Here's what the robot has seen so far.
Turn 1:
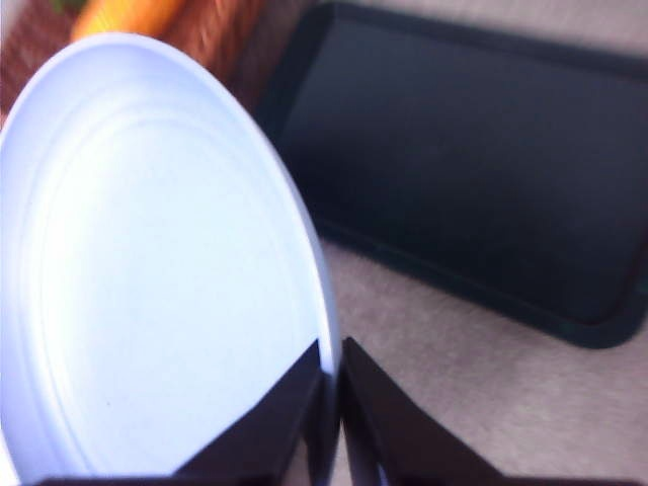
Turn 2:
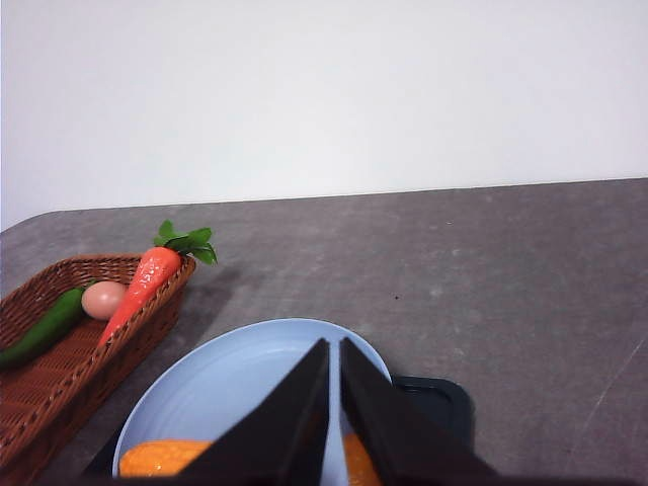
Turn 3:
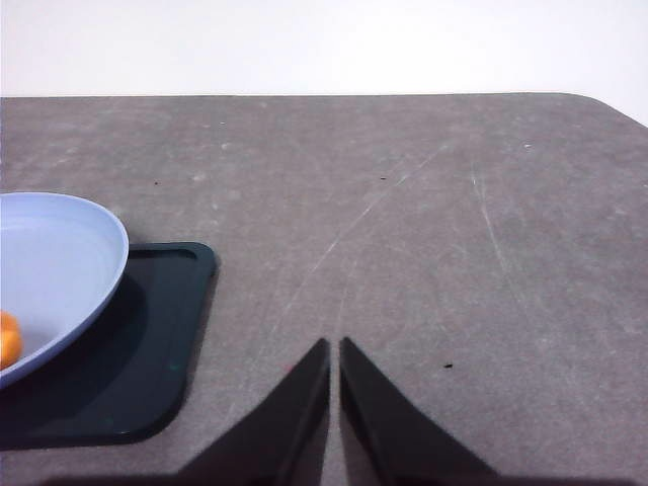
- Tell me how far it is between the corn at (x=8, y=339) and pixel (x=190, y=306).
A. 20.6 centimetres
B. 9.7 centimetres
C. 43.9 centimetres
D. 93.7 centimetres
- B
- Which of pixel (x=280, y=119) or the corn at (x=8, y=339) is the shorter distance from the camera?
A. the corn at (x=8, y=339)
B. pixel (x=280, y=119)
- A
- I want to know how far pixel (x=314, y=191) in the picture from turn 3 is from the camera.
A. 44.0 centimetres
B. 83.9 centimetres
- A
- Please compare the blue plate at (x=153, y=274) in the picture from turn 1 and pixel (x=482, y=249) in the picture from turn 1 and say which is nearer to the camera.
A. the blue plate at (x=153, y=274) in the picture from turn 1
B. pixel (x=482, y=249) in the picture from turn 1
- A
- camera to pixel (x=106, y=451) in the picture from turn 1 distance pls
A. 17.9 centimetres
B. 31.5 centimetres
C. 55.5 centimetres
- A
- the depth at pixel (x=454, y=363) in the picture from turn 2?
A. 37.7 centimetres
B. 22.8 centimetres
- A
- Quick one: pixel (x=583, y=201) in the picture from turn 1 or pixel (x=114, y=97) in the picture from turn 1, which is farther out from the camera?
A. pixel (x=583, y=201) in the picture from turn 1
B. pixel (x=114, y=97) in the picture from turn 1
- A
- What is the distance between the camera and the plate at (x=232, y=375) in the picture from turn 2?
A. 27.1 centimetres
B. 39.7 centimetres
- B
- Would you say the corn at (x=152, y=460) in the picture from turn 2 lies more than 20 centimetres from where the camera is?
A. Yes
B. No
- A
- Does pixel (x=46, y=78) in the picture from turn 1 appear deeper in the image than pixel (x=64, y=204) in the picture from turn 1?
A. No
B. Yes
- A
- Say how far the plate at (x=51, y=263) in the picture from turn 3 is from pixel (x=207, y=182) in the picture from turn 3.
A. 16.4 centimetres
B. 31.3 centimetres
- A
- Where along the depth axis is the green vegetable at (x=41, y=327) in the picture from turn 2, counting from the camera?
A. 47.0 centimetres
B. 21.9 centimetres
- A
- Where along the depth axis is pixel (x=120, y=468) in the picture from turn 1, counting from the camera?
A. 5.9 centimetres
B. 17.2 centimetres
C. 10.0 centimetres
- B
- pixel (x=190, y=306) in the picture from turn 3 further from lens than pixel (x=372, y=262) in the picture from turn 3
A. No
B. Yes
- A
